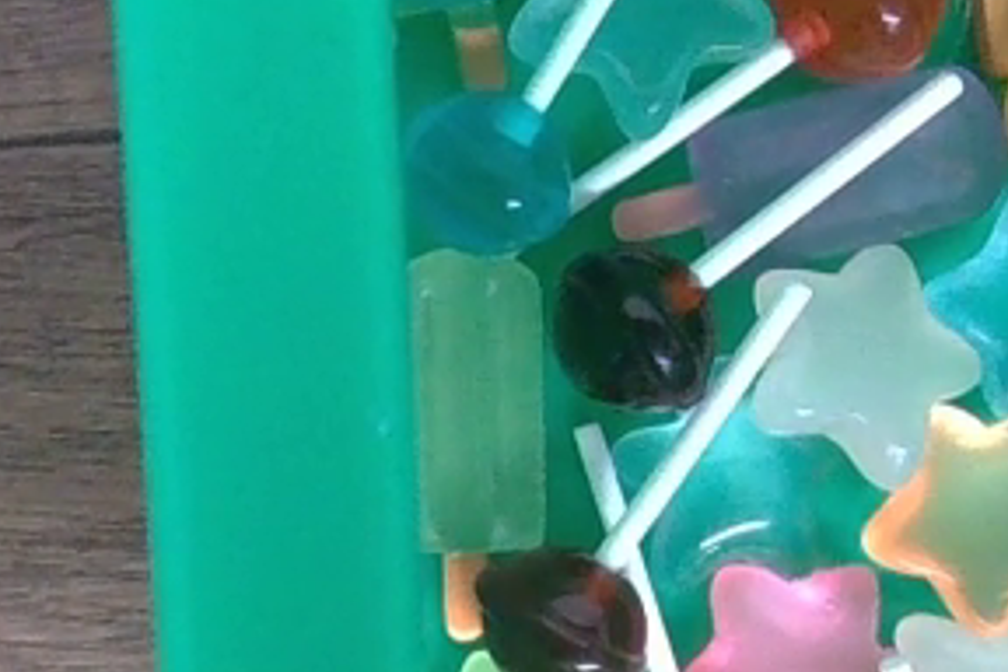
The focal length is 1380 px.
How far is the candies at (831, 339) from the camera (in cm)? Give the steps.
Physical span: about 2.0 cm
Opposite edges: (756, 283), (930, 412)
Apparent span = sqrt((930 - 756)^2 + (412 - 283)^2) = 217 px
Distance from the camera = focal length * physical span / apparent span = 1380 * 2.0 / 217 = 12.7 cm
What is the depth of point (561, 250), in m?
0.12
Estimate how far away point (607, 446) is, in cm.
12.4
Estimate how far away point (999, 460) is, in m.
0.12
